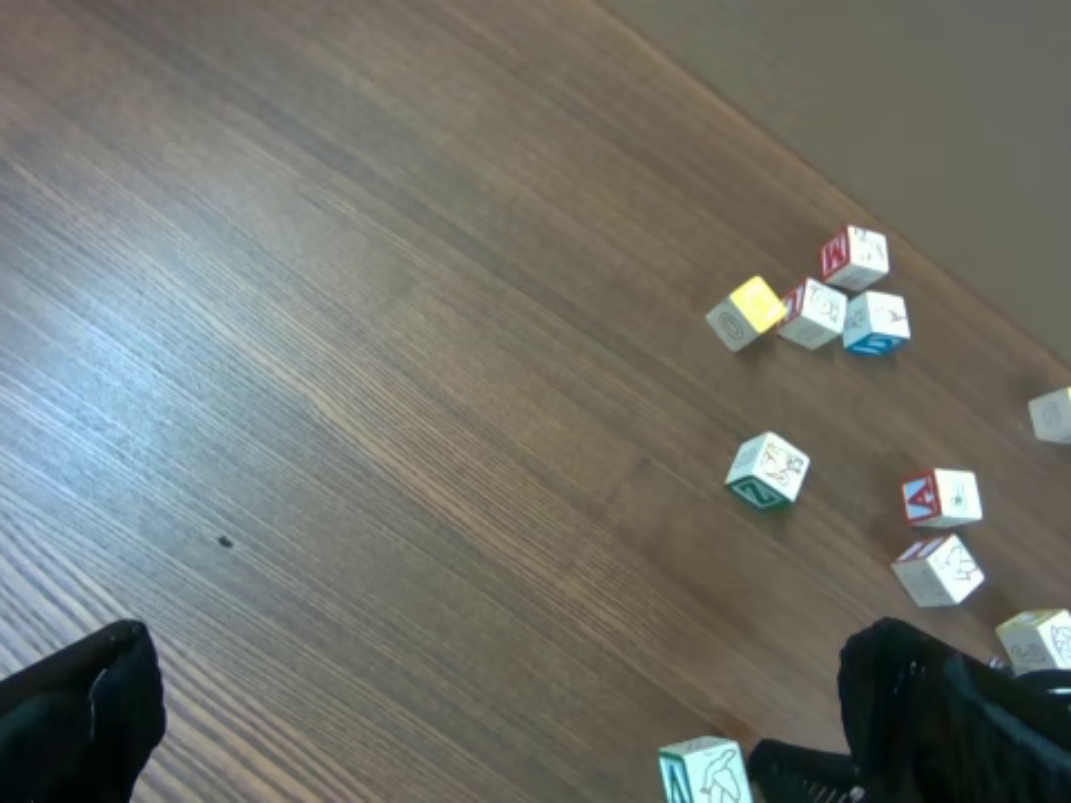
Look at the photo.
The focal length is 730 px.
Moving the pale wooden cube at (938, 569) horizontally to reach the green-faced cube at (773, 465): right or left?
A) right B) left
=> B
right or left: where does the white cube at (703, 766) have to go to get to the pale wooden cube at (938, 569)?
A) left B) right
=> B
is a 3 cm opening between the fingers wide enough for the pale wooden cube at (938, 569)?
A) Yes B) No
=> B
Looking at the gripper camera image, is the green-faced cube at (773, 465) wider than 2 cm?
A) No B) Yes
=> B
